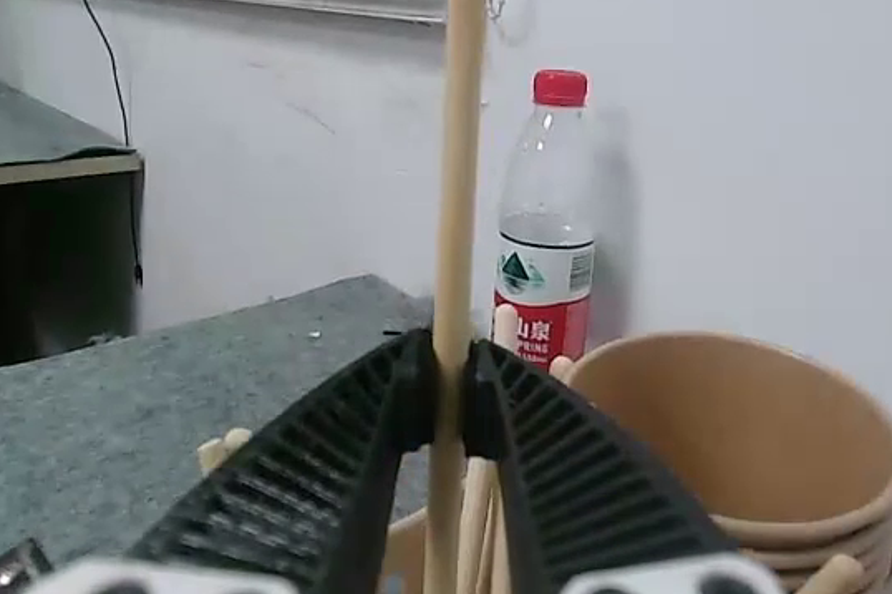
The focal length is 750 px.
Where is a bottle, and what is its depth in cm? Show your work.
Pixel: (544, 272)
Edge pixels: (499, 214), (589, 220)
Size in the image = sqrt((589 - 499)^2 + (220 - 214)^2) = 90 px
True size: about 5.4 cm
Distance = focal length * true size / size in the image = 750 * 5.4 / 90 = 45.0 cm
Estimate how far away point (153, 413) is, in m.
0.466
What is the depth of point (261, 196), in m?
0.822
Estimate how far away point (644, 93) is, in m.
0.454
